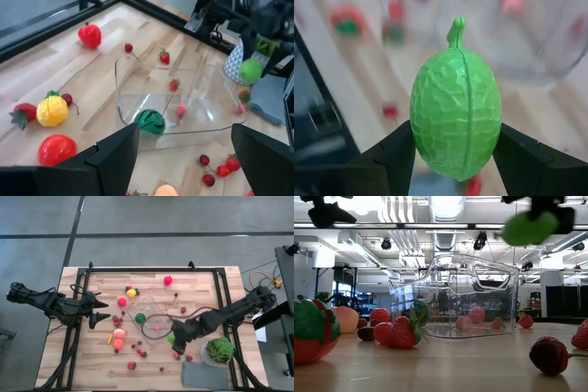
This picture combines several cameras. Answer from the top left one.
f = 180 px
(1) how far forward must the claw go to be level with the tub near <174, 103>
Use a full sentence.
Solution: Projected onto the approach axis, the distance from the fingertips to the tub near <174, 103> comes to 33.3 centimetres.
